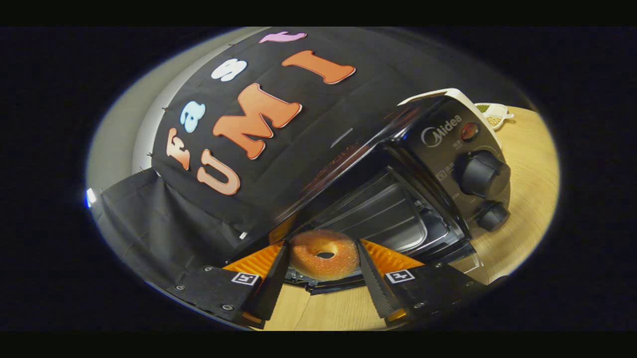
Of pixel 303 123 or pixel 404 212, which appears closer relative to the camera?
pixel 404 212

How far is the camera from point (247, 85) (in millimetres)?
447

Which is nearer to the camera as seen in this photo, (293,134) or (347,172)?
(347,172)

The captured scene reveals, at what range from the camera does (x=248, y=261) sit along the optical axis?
0.292 feet

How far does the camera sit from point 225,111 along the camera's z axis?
1.611ft

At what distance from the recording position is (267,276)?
0.247 feet

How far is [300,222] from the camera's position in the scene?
4.66 inches

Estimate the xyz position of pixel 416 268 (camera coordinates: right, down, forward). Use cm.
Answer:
(5.3, 5.6, 6.5)

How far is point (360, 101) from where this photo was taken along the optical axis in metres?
0.48

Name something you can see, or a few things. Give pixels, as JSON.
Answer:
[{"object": "doughnut", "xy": [324, 254]}]

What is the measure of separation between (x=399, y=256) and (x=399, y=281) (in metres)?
0.04

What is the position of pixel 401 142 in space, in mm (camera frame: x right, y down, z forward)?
(41, -24, 74)

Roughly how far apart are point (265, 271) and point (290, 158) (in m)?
0.55

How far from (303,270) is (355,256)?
0.146 feet

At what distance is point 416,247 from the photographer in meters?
0.15

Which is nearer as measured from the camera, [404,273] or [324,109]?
[404,273]

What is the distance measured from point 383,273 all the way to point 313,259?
5.9cm

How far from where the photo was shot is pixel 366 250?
0.362 ft
